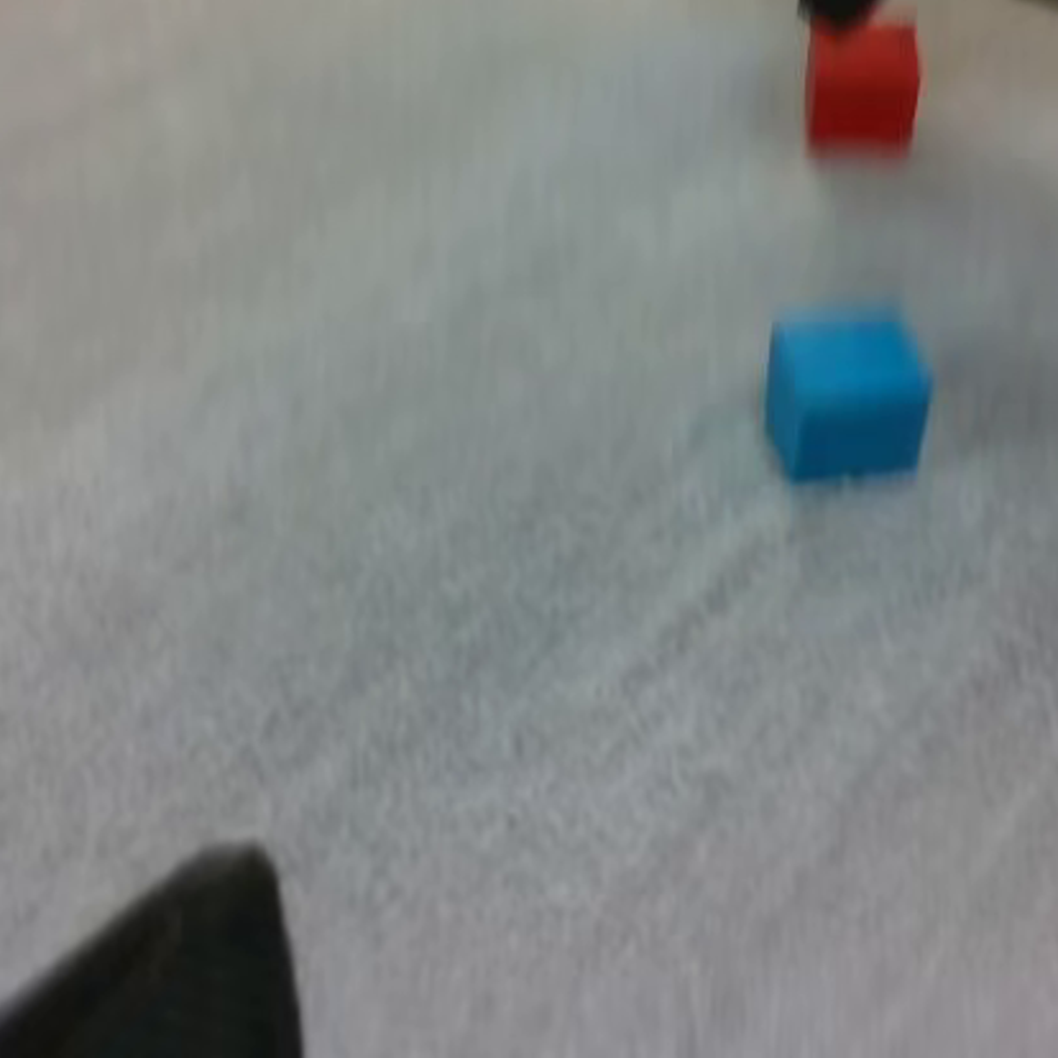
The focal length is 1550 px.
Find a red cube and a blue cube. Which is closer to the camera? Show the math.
Red cube: pixel (862, 67), depth ≈ 56.5 cm
Blue cube: pixel (852, 387), depth ≈ 43.9 cm
Comparison: 43.9 < 56.5
Answer: blue cube
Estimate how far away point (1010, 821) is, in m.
0.390
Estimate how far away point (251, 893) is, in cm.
9.1
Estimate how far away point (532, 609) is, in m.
0.425
